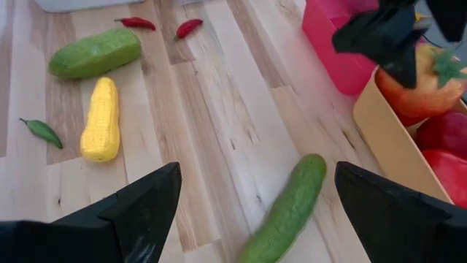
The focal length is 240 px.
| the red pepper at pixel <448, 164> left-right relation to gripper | right |
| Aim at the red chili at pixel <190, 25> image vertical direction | up |
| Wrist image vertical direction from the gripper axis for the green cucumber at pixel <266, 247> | down |
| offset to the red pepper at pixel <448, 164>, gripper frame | 22.8 cm right, then 7.0 cm down, then 14.0 cm forward |
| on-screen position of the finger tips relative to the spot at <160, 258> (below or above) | above |
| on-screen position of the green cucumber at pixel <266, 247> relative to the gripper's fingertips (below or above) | below |
